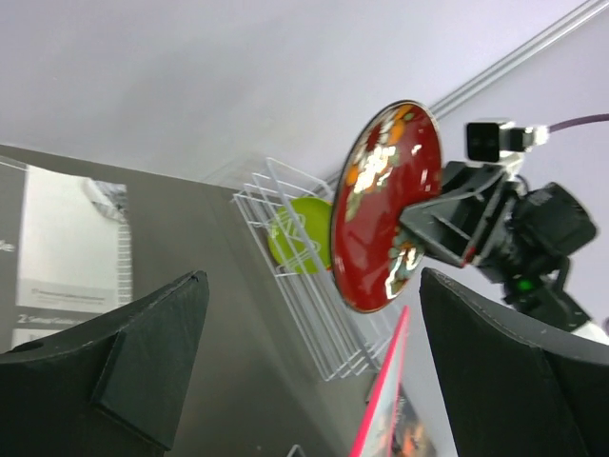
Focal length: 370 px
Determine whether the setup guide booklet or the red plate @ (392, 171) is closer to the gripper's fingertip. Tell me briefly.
The red plate is the closer one.

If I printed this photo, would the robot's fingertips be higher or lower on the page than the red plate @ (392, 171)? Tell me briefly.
In the photo, the robot's fingertips appear lower than the red plate @ (392, 171).

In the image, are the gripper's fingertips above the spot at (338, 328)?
Yes.

